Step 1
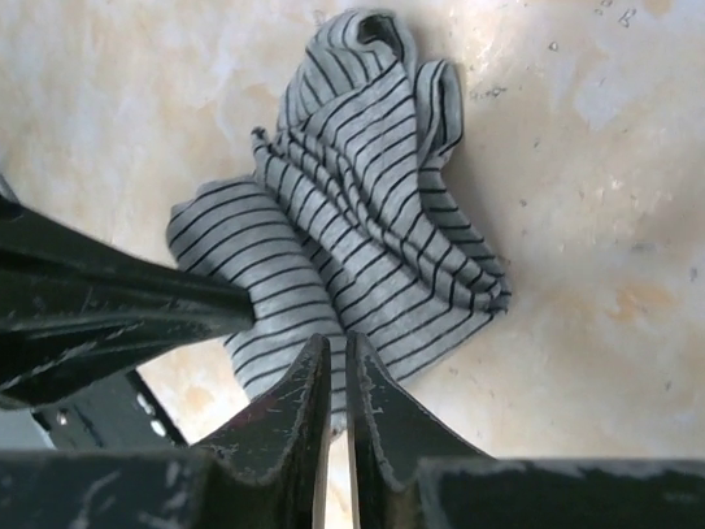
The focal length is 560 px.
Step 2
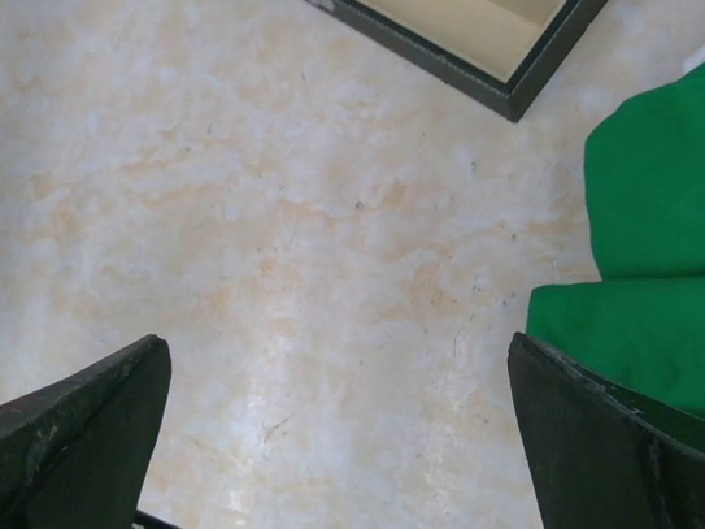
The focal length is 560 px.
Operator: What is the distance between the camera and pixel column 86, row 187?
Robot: ~50.8 cm
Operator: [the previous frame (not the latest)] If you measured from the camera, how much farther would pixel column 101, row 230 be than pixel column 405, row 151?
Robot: ~15.0 cm
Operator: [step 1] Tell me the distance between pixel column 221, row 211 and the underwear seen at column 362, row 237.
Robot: ~5.0 cm
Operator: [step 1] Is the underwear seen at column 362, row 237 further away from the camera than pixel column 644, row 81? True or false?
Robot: true
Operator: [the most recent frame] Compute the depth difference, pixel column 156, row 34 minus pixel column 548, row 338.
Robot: ~25.2 cm
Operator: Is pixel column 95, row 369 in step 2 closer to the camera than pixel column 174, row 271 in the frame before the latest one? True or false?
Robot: true
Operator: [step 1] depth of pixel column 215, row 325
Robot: ~18.4 cm
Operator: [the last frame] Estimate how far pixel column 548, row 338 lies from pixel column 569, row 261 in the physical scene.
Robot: ~11.4 cm
